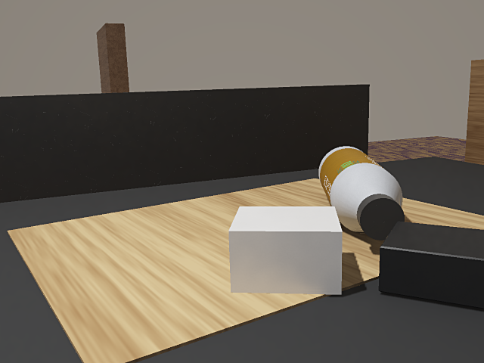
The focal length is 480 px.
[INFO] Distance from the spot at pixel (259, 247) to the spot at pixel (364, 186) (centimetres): 12
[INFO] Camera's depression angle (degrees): 12
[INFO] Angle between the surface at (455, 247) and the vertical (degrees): 90
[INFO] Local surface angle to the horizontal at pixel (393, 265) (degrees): 90
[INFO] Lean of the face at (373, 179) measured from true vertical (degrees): 67
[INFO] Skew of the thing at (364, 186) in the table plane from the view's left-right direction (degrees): 86
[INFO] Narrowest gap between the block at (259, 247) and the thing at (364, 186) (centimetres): 2
